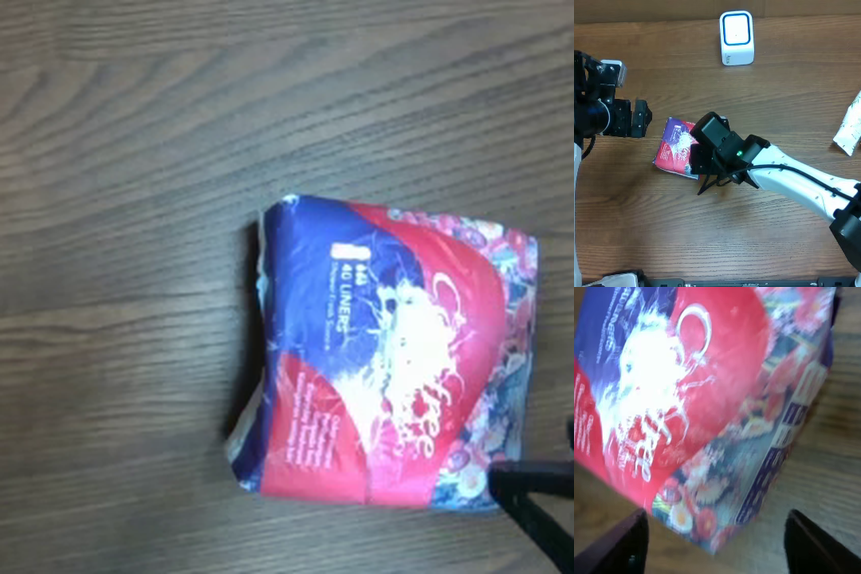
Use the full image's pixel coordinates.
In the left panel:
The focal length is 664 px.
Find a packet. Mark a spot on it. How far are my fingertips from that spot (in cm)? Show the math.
Where the fingertips would meet: at (227, 521), depth: about 9.5 cm
Packet: at (403, 356), depth: about 28.1 cm
Forward = object depth - fingertip depth = 28.1 - 9.5 = 18.6 cm
Right of the fingertips: about 7.3 cm
Down from the fingertips: about -0.4 cm
Total distance = sqrt(forward^2 + right^2 + down^2) = sqrt(18.6^2 + 7.3^2 + (-0.4)^2) = 20.0 cm
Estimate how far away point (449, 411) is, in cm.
28.3
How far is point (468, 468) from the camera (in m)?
0.286
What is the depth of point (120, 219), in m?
0.338
